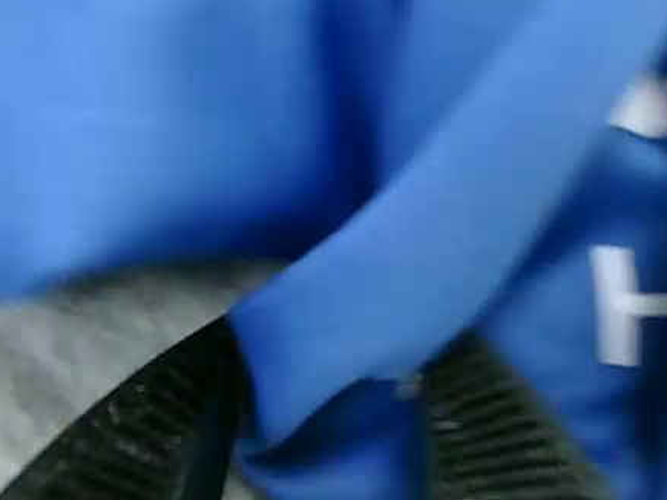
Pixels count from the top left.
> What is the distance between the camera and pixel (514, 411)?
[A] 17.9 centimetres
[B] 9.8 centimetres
B
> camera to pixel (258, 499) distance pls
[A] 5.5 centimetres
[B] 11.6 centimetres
B
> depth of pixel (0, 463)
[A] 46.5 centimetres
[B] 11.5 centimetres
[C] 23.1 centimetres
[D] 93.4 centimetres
B
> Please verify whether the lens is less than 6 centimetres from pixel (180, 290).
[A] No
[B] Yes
A
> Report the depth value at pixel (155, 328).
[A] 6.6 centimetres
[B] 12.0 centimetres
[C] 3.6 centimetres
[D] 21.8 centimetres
B
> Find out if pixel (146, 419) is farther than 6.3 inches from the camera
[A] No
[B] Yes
A
